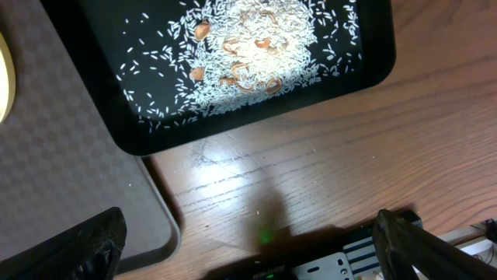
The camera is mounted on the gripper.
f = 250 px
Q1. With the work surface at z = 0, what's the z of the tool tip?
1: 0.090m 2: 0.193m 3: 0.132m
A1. 2: 0.193m

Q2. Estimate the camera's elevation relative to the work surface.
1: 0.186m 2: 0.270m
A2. 2: 0.270m

